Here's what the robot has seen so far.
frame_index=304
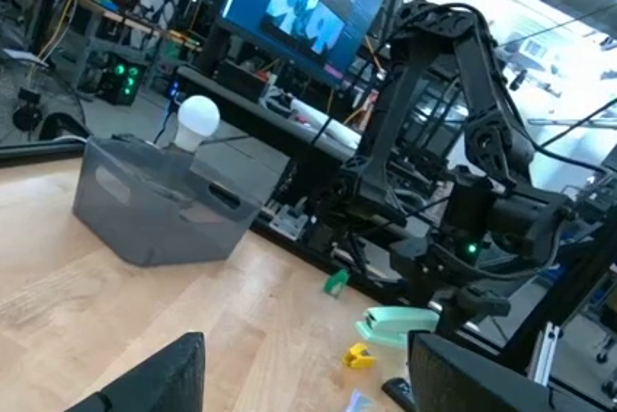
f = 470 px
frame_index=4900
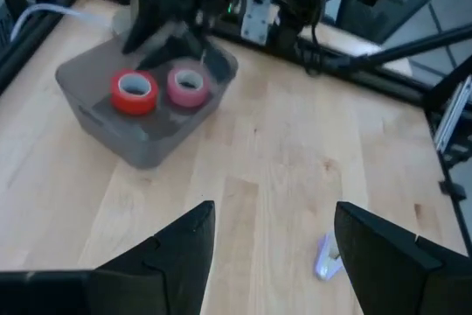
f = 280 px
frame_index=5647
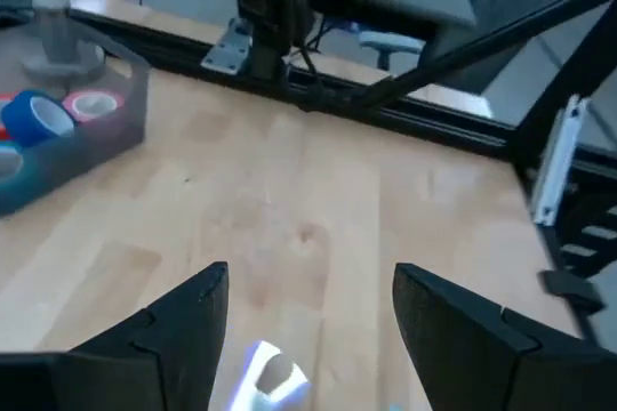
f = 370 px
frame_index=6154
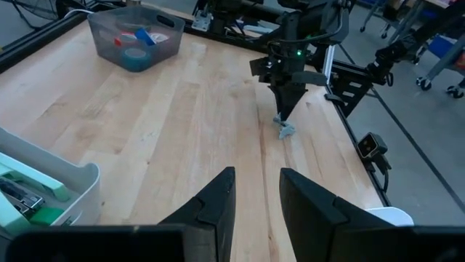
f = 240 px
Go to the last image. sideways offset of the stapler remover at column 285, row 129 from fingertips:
Right 94 mm
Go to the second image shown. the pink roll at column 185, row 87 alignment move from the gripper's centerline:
Left 103 mm and up 14 mm
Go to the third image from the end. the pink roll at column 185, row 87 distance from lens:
425 mm
